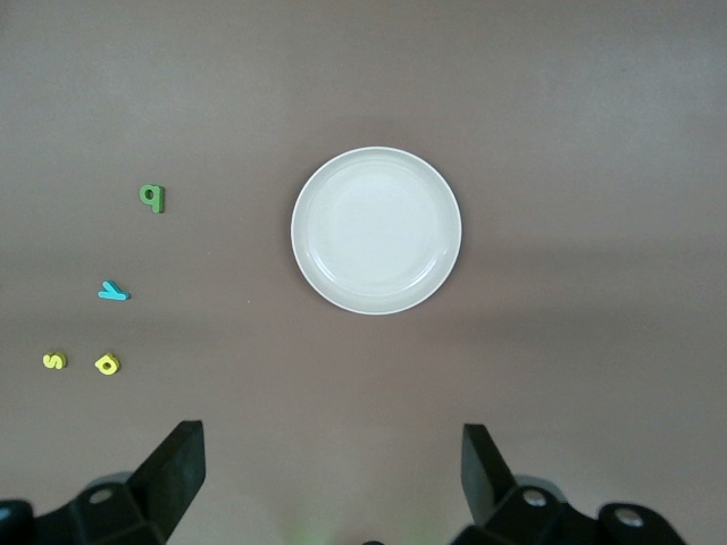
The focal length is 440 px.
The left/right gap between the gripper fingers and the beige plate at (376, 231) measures 3 cm to the right.
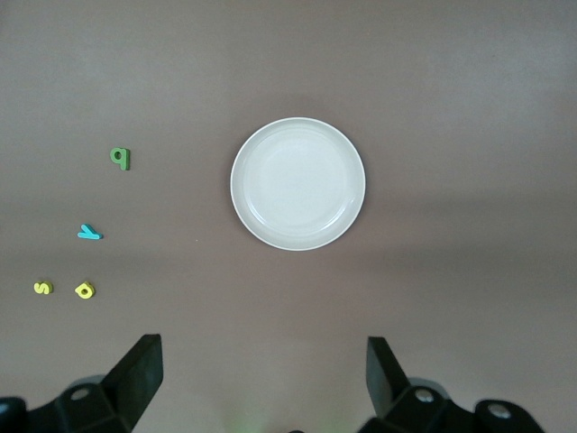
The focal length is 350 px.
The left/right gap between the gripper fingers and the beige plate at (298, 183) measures 3 cm to the right.
